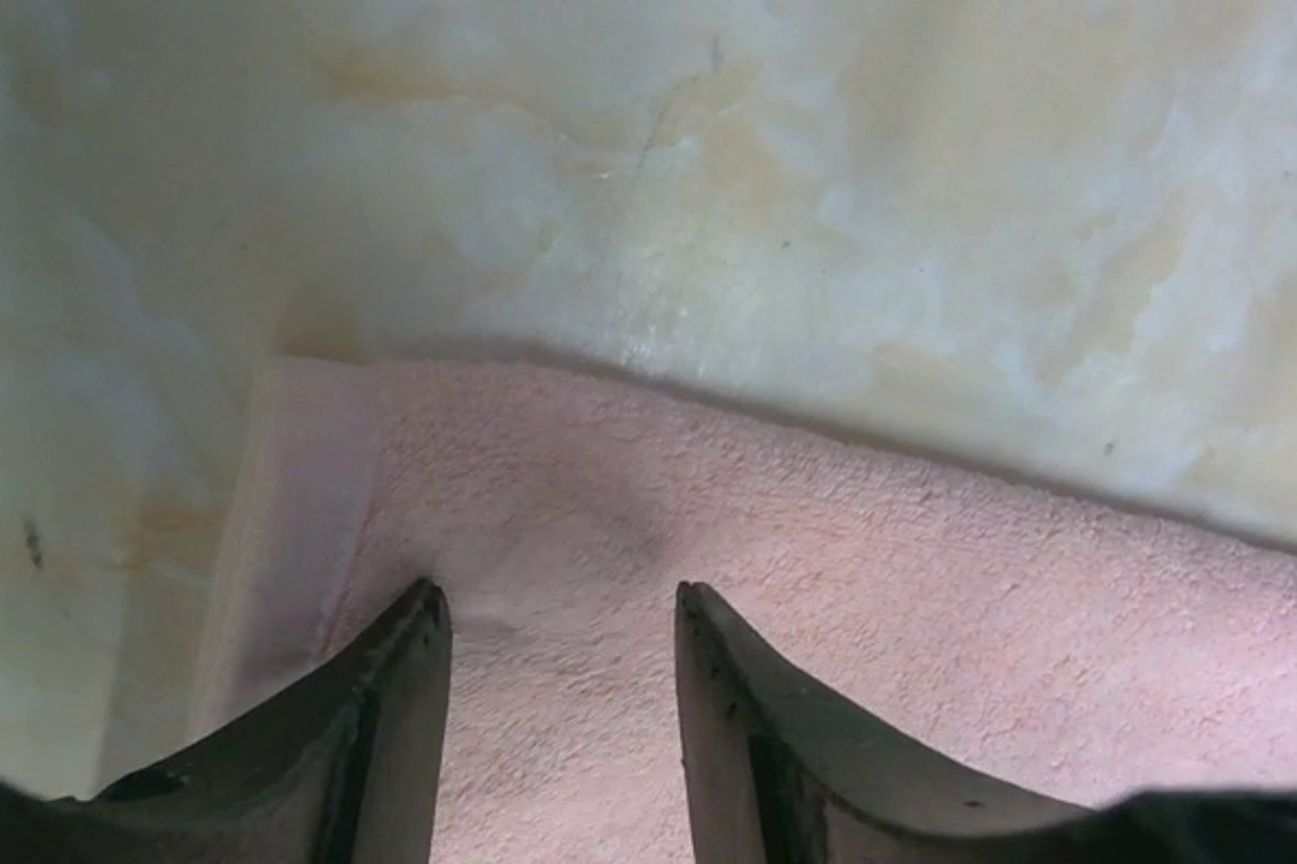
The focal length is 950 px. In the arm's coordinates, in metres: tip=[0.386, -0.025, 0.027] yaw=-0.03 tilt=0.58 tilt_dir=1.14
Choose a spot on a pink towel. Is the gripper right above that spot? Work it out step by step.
Pink towel: pixel (1107, 650)
Spot straight below the gripper: (541, 574)
Gap right in the picture ≈ 0.128 m
Gap up in the picture ≈ -0.034 m
Picture right, in the arm's axes = (cos(yaw), sin(yaw)) = (cos(-0.03), sin(-0.03)) = (1.000, -0.030)
Picture up, in the arm's axes = (-sin(yaw), cos(yaw)) = (0.030, 1.000)
Move = gap right × picture right + gap up × picture up = 0.128 × (1.000, -0.030) + (-0.034) × (0.030, 1.000) = (0.127, -0.038) m
Goal = tip + move = (0.386, -0.025) + (0.127, -0.038) = (0.513, -0.063) m
Length of the move = √(0.127² + (-0.038)²) = 0.133 m
Lined up (within 0.02 m)? 0.133 ≥ 0.02, so no
